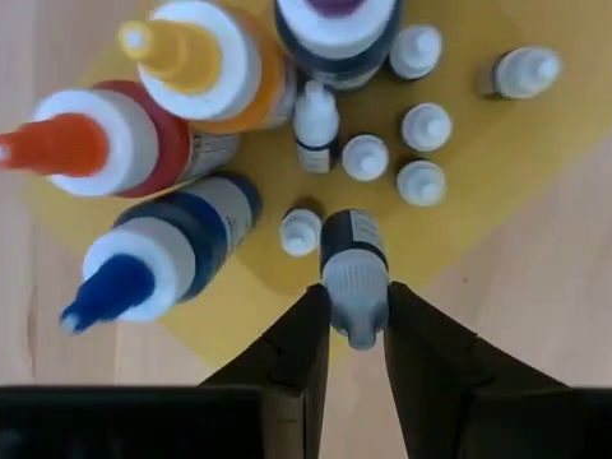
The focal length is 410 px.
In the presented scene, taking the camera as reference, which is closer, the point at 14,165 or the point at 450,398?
the point at 450,398

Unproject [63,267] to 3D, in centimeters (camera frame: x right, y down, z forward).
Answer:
(-13.0, 2.0, 22.5)

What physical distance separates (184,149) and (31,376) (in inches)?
7.99

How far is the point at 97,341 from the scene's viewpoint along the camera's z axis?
0.770ft

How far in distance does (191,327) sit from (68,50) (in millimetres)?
148

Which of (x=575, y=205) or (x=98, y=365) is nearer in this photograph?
(x=575, y=205)

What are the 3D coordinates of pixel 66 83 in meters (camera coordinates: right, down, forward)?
(-0.114, -0.070, 0.200)

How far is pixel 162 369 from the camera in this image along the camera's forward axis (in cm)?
23.5

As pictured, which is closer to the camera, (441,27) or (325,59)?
(325,59)

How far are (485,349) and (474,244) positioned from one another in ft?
0.465

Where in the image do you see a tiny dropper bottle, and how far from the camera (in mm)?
[355,262], 99 mm

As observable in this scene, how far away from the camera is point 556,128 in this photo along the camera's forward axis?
181mm

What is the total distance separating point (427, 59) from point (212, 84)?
83mm

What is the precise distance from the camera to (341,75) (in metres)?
0.125

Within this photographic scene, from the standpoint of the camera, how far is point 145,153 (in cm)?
11.4

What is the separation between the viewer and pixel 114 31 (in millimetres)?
192

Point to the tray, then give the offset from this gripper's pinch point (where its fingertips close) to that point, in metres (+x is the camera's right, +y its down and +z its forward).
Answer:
(522, 166), offset (0.086, -0.049, 0.078)

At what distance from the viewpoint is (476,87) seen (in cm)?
18.0

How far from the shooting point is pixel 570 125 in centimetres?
18.0
